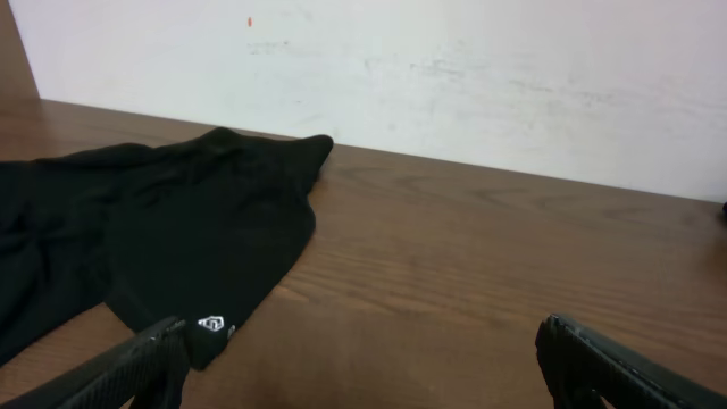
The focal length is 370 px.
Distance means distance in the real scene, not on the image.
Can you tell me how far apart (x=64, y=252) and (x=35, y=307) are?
5.2cm

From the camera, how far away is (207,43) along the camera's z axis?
1.806 ft

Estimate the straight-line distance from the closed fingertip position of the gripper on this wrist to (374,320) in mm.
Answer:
226

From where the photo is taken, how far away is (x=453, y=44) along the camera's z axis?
0.531 metres

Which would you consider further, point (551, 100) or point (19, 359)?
point (551, 100)

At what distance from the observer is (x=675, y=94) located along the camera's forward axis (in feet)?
1.798

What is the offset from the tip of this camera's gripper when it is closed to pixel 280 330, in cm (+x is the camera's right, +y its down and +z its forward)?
(-6.7, 6.5, 19.5)

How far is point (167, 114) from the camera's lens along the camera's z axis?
61.2cm

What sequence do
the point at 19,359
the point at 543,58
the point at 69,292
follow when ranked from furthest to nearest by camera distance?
1. the point at 543,58
2. the point at 69,292
3. the point at 19,359

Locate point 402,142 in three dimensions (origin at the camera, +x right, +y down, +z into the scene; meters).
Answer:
(0.060, -0.103, 0.611)

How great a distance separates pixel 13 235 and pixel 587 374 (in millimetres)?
412

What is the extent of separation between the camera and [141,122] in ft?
1.923

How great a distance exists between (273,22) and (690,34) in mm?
585

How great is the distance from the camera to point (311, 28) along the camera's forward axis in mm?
531

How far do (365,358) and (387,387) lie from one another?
0.092ft

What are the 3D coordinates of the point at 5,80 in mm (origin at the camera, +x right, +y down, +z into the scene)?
(-548, -190, 556)

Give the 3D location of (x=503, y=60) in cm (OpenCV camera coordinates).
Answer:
(20.1, -21.1, 53.8)

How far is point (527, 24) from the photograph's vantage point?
51.2 centimetres

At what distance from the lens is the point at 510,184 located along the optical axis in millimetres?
578

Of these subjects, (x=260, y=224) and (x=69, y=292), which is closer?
(x=69, y=292)

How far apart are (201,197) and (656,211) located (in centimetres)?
65.3

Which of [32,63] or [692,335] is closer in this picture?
[692,335]

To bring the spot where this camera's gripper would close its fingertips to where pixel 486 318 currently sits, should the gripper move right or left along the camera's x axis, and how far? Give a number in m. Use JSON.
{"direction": "right", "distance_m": 0.109}

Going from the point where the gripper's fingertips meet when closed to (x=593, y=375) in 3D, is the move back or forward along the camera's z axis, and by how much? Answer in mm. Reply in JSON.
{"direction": "back", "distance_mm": 22}

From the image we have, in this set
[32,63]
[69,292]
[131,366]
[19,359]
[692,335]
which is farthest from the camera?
[32,63]

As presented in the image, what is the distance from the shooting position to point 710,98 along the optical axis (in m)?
0.548

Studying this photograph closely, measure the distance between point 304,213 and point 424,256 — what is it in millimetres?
140
